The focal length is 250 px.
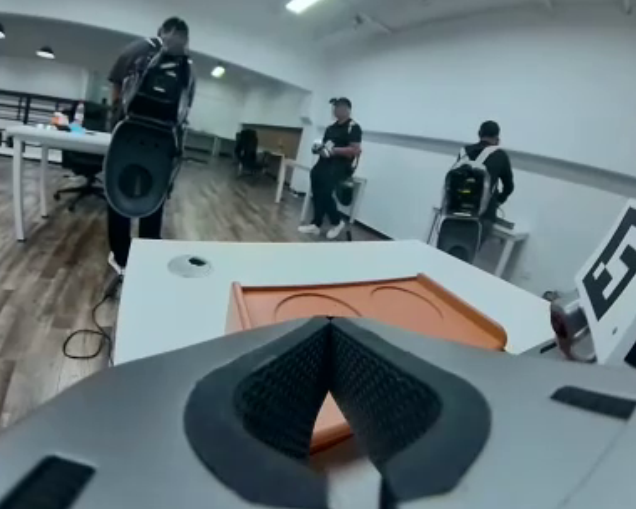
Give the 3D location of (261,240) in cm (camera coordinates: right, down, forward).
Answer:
(-55.0, -13.0, 247.3)

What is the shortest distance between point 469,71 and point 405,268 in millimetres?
2855

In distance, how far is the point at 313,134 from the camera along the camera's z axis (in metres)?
4.393

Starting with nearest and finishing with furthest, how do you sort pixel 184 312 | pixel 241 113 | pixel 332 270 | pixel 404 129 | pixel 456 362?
pixel 456 362
pixel 184 312
pixel 332 270
pixel 404 129
pixel 241 113

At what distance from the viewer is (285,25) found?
10.317ft

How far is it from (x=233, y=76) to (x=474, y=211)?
17.066 feet

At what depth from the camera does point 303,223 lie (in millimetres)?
3286

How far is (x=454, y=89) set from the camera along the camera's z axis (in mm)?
2215

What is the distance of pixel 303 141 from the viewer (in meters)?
4.633

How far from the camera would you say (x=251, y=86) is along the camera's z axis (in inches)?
180.15

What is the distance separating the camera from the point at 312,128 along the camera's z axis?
441.7 cm

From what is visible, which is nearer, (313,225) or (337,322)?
(337,322)

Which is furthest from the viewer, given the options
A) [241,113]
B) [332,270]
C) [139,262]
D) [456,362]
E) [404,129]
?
[241,113]

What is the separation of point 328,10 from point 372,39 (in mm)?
827

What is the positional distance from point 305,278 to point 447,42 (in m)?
3.390

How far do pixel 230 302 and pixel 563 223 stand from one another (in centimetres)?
264.3

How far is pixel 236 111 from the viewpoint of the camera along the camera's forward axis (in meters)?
4.776

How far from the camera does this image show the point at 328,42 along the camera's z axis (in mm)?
3542

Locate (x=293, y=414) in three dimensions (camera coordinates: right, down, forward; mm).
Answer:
(-9, 58, 89)

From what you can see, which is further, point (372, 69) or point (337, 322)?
point (372, 69)

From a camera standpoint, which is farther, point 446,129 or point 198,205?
point 198,205

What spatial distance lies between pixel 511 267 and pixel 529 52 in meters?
2.133

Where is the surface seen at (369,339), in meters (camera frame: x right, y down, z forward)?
(0.019, 0.032, 0.096)
